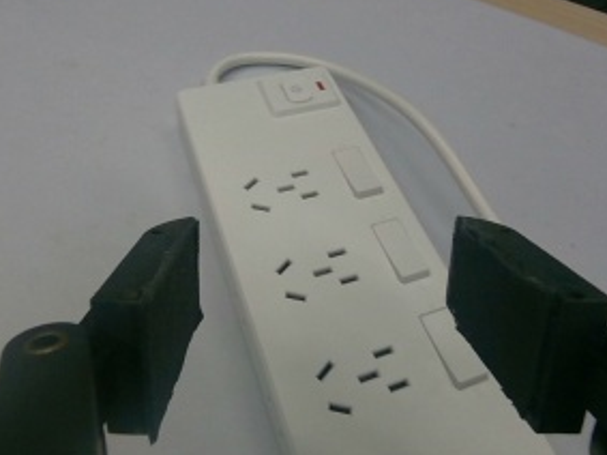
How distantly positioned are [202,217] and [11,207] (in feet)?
0.30

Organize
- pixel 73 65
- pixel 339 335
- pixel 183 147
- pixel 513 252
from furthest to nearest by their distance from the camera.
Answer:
pixel 73 65
pixel 183 147
pixel 339 335
pixel 513 252

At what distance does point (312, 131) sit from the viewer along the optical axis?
23.2cm

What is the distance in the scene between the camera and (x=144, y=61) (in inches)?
11.13

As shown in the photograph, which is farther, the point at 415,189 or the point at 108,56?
the point at 108,56

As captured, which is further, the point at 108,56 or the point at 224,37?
the point at 224,37

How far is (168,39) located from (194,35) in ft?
0.06

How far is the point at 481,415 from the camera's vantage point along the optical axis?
6.61 inches

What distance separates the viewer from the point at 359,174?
0.714 ft

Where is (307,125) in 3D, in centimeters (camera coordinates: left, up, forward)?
(-0.2, 5.1, 23.4)

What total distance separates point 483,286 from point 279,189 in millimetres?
133

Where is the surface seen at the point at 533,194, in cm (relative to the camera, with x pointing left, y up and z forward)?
(-12.6, 1.8, 26.1)

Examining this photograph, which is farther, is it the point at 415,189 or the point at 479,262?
the point at 415,189

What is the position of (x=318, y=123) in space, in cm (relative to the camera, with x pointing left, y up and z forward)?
(-0.7, 5.2, 23.5)

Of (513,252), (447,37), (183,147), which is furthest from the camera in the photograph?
(447,37)

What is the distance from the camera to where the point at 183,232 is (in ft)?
0.30

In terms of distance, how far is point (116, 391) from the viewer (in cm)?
7.0

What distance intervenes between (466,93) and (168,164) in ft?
0.63

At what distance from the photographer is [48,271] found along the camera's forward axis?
0.656 ft

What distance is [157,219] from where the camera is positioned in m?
0.22

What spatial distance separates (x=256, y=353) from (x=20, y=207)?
138 millimetres

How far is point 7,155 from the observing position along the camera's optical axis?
23.1cm
